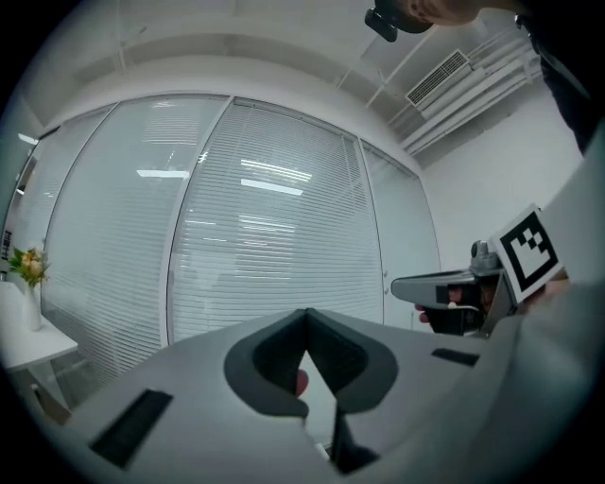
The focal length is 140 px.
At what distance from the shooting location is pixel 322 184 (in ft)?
2.197

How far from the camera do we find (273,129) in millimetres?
628

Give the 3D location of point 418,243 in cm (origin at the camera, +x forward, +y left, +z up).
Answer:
(94.1, -89.8, -1.2)

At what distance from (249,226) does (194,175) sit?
0.990ft

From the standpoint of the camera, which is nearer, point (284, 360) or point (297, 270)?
point (284, 360)

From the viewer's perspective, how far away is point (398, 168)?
108.0 cm

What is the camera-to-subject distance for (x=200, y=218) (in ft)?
1.408

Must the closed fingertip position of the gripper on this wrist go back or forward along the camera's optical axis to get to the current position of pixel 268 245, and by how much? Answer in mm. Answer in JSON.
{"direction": "forward", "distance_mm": 401}

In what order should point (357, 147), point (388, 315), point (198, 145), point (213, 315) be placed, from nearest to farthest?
point (213, 315), point (198, 145), point (388, 315), point (357, 147)

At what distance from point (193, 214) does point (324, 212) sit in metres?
0.529

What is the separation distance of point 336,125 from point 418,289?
1.065 meters

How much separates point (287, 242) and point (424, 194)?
5.324 feet

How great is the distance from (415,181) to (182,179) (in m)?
1.841

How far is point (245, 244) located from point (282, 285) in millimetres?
198

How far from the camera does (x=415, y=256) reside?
0.884 metres

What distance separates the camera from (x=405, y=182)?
1.066 m

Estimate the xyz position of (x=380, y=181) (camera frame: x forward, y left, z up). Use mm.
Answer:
(888, -541, 429)

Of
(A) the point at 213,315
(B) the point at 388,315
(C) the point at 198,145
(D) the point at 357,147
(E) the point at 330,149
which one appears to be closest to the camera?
(A) the point at 213,315

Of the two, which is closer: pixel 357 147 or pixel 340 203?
pixel 340 203

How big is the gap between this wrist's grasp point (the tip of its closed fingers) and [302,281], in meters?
0.434

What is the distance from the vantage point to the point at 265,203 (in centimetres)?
53.5

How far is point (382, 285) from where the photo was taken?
2.249 ft

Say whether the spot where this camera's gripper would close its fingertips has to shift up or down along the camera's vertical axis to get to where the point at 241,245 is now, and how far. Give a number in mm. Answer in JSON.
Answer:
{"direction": "up", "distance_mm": 42}

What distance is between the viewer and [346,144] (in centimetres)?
83.5

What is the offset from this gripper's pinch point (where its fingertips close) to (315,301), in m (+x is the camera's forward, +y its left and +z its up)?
(0.427, -0.039, -0.180)

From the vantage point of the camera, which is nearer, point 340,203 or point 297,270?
point 297,270

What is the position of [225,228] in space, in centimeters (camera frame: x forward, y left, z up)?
(46.0, 27.2, 4.8)
